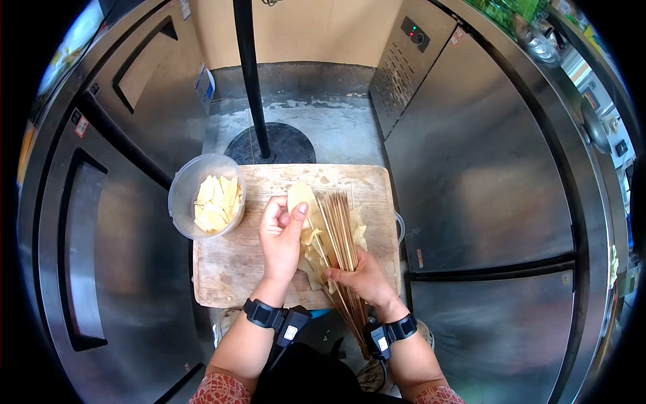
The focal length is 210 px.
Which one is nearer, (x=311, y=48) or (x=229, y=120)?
(x=311, y=48)

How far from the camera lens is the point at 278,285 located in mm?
265

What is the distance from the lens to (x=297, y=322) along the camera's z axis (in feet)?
0.853

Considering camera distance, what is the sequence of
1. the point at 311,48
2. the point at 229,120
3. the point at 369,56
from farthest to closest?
1. the point at 229,120
2. the point at 369,56
3. the point at 311,48

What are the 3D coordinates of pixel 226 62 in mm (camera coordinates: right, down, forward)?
(-552, -760, 783)

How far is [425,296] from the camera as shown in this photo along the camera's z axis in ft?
1.954

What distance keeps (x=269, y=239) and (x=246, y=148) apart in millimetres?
680

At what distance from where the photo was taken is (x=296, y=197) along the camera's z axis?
0.294m

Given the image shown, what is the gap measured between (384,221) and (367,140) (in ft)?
2.083

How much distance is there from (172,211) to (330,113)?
0.909m

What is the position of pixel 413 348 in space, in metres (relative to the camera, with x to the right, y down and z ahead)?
(0.135, 0.231, 0.262)

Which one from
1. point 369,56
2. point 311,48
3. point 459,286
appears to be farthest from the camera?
point 369,56

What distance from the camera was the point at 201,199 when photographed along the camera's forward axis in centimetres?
39.2

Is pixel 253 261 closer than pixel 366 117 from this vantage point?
Yes

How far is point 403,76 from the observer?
2.072 feet

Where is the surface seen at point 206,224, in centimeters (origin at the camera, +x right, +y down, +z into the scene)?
(-25.9, 3.7, 37.3)

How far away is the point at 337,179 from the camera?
1.629ft

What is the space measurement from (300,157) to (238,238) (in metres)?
0.516

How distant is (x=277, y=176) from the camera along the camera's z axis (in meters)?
0.475

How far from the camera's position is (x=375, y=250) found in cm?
46.5

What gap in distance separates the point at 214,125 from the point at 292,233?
869 mm

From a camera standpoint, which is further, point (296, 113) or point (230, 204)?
point (296, 113)

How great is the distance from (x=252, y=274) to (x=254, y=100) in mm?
448
